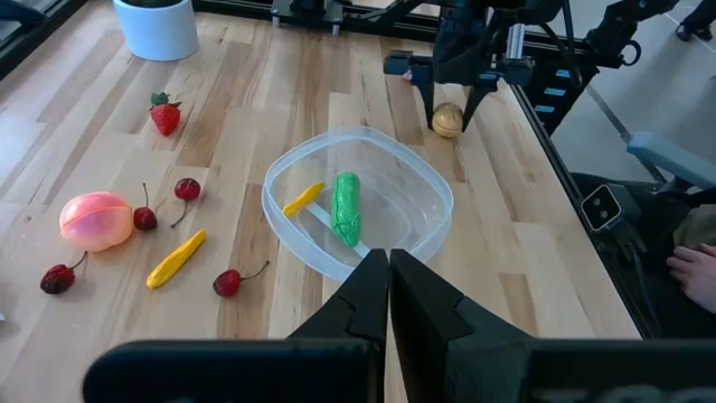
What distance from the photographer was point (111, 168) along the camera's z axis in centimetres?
39.1

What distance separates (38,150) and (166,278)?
0.23m

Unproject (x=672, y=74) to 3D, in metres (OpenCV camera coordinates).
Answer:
(2.329, -0.976, 2.675)

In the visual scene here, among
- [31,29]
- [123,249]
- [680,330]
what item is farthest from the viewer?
[31,29]

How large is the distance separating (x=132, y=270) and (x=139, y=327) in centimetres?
5.6

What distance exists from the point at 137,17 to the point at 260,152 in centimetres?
25.9

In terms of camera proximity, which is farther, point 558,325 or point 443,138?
point 443,138

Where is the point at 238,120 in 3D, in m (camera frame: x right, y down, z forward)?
(-0.159, -0.111, 0.471)

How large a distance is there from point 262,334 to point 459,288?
0.19 metres

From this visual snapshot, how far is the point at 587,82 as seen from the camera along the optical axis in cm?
75.3

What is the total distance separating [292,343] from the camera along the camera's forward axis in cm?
3.4

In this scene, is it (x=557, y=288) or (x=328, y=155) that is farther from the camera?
(x=328, y=155)

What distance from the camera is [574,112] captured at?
7.062ft

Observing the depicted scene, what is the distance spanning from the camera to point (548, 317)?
1.169ft

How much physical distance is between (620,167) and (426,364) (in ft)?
7.42

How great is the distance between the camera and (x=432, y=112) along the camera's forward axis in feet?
1.67

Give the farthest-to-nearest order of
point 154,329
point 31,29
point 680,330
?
point 31,29, point 680,330, point 154,329

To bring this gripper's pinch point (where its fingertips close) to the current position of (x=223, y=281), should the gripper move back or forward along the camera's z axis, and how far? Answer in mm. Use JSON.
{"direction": "forward", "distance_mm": 207}

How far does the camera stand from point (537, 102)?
78.7cm

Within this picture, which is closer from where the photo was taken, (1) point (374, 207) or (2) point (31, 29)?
(1) point (374, 207)

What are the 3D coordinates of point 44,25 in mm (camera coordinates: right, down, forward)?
(-453, -258, 514)

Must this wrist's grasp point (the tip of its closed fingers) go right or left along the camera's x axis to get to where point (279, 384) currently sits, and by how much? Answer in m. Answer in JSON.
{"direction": "left", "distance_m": 0.018}

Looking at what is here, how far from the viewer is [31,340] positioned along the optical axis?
0.906 feet

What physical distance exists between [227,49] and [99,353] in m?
0.47

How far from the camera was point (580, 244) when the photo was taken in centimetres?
42.3

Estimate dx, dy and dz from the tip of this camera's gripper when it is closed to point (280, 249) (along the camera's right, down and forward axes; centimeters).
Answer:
(-9.0, 2.4, 25.1)

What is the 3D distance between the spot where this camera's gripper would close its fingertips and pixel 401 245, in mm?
278
